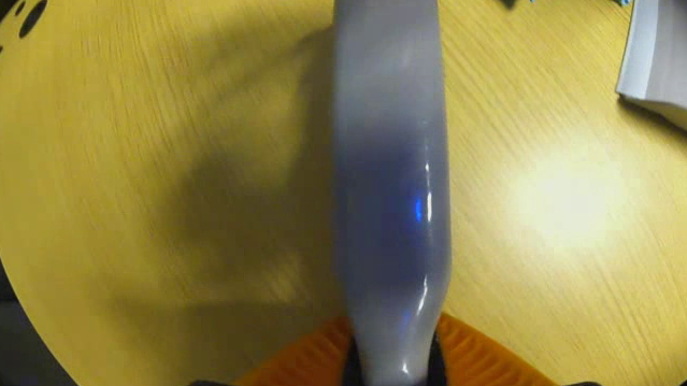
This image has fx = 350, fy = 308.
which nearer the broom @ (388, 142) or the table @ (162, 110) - The broom.
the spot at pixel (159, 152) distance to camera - 0.157 meters.
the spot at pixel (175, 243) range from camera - 0.155 meters.
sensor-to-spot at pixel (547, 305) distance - 0.136 meters.
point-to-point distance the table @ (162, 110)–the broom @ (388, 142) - 0.131 meters.
